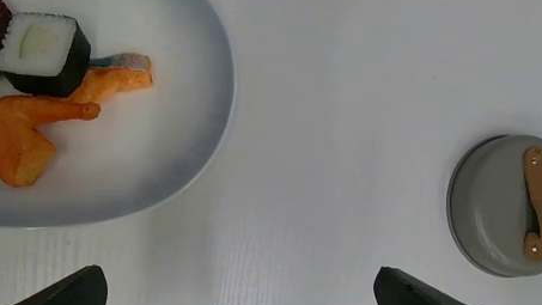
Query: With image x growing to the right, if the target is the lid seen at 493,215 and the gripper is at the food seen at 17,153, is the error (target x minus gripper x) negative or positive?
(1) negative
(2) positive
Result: (2)
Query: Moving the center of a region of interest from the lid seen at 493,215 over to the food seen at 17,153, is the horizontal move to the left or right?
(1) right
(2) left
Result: (2)
